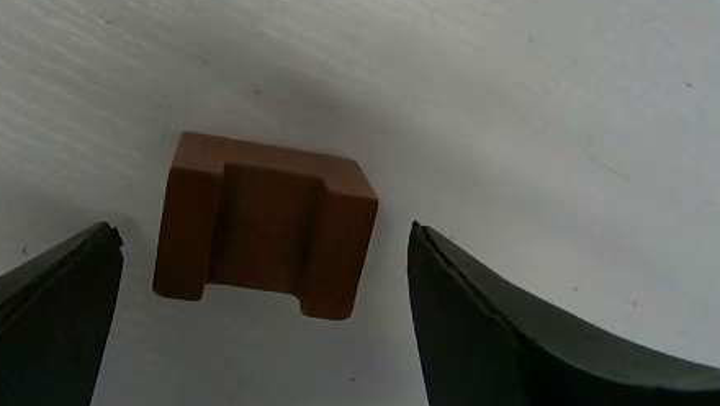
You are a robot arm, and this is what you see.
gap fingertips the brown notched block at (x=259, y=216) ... 0.4 inches
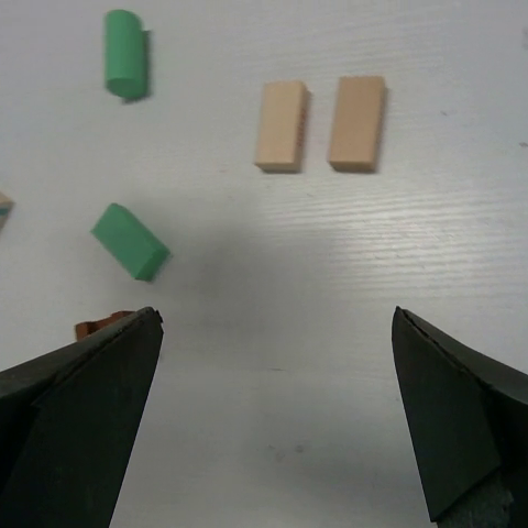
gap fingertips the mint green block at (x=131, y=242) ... 8.3 inches
